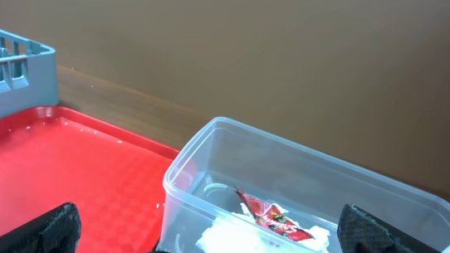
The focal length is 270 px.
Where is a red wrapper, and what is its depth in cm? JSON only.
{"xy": [271, 219], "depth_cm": 31.2}
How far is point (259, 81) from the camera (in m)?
0.581
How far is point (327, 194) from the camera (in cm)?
36.8
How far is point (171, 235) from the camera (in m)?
0.262
